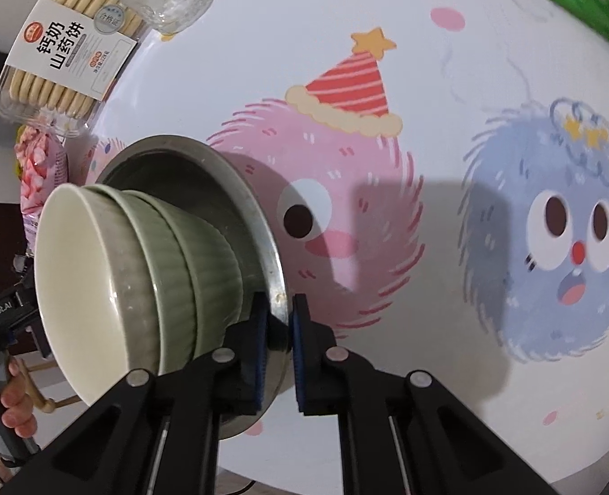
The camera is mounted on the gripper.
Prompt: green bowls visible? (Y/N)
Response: Y.

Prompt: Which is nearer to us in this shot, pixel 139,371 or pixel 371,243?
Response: Pixel 139,371.

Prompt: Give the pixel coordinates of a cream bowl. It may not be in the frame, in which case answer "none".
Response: 78,281

